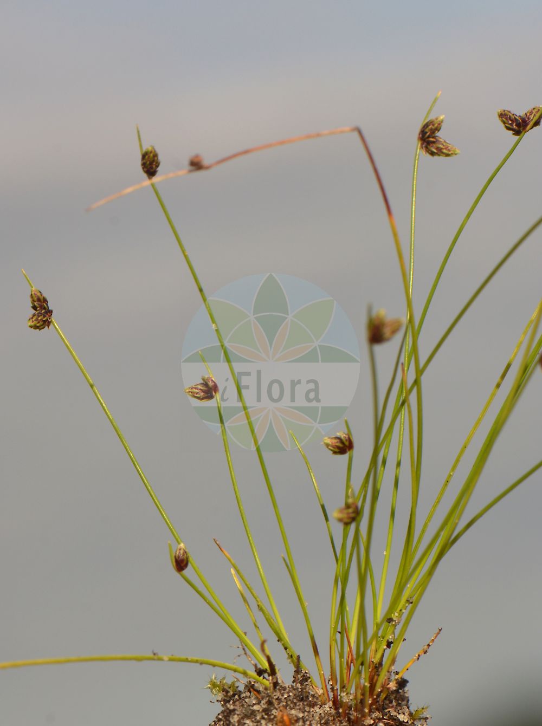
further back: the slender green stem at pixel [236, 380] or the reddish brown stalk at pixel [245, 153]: The slender green stem.
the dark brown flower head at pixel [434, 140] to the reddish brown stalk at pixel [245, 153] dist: 1.3 inches.
